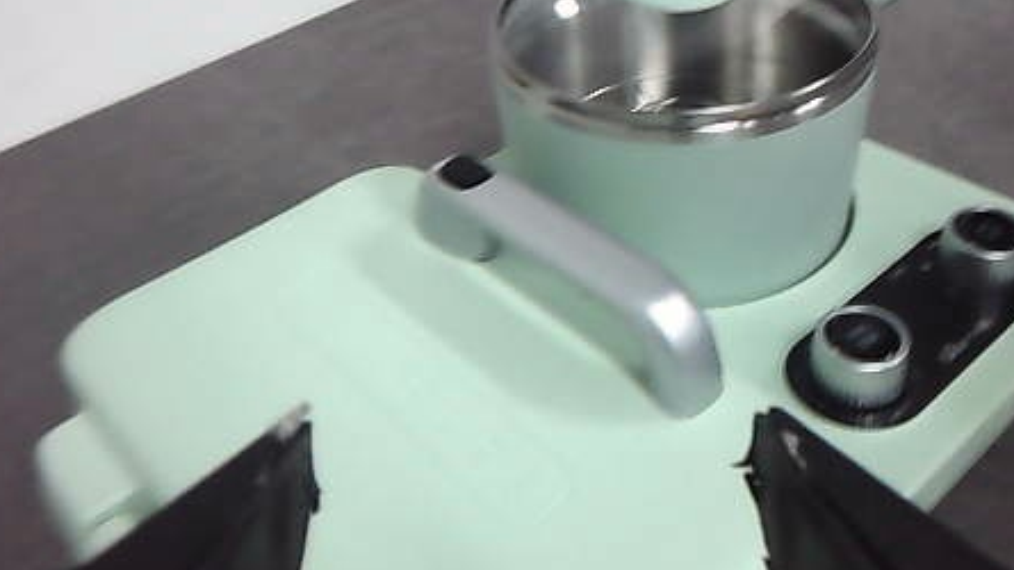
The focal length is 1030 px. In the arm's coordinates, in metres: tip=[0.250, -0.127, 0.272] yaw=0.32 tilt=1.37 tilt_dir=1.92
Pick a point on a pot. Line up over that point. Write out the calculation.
Pot: pixel (680, 26)
Where the gripper would land: below the image
Offset right in the image: about 0.048 m
Offset up in the image: about 0.303 m
Image right, in the arm's axes = (cos(yaw), sin(yaw)) = (cos(0.32), sin(0.32)) = (0.949, 0.315)
Image up, in the arm's axes = (-sin(yaw), cos(yaw)) = (-0.315, 0.949)
Move = offset right * image right + offset up * image up = 0.048 * (0.949, 0.315) + 0.303 * (-0.315, 0.949) = (-0.050, 0.303) m
Target = tip + move = (0.250, -0.127) + (-0.050, 0.303) = (0.200, 0.176) m
Length of the move = sqrt((-0.050)^2 + 0.303^2) = 0.307 m
Already lined up (within 0.02 m)? 0.307 >= 0.02, so no
